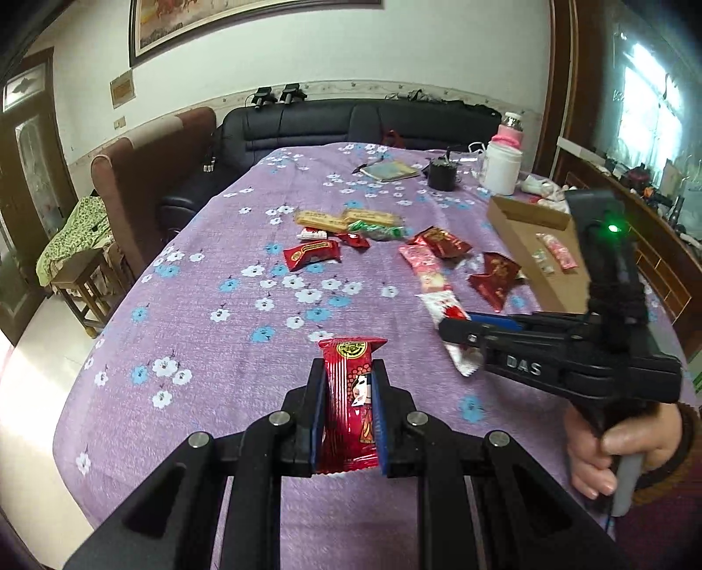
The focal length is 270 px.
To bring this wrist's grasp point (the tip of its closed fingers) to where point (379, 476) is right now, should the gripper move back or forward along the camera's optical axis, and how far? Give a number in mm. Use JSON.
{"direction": "forward", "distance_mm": 21}

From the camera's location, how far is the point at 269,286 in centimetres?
28.4

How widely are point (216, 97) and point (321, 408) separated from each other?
6.840 feet

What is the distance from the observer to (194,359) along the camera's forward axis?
0.705ft

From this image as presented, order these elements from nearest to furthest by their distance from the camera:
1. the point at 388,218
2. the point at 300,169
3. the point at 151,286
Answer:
1. the point at 151,286
2. the point at 388,218
3. the point at 300,169

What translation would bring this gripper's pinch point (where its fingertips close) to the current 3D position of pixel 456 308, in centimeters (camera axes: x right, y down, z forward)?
(8.9, -2.5, 8.0)

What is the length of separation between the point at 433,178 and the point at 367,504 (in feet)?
1.73

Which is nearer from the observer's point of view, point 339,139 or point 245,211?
point 245,211

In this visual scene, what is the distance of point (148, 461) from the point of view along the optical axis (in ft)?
0.45

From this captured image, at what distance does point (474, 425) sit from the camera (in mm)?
174

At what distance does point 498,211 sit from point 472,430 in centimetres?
32.5

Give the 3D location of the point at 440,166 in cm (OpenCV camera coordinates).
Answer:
(17.7, -24.8, 45.6)

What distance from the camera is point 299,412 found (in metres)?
0.08

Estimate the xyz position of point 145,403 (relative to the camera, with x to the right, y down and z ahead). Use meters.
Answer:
(-0.176, 0.094, 0.173)

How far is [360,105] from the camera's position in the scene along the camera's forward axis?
1268 mm

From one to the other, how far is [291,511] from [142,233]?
1416 millimetres

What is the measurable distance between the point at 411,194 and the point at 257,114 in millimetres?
1385

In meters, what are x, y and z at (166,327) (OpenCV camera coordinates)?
(-0.191, 0.033, 0.236)

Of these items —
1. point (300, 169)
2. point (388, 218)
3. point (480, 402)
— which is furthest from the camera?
point (300, 169)

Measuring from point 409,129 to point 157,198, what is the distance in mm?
1413

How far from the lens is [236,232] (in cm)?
36.6

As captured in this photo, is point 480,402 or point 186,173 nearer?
point 480,402

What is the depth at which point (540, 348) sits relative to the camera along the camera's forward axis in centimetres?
11.1

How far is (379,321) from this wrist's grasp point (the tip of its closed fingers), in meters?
0.13

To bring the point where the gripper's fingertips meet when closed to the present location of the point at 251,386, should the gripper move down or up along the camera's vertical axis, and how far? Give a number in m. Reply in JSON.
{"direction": "down", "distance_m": 0.038}

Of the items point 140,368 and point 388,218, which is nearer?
point 140,368

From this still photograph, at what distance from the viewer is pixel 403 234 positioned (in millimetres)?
352
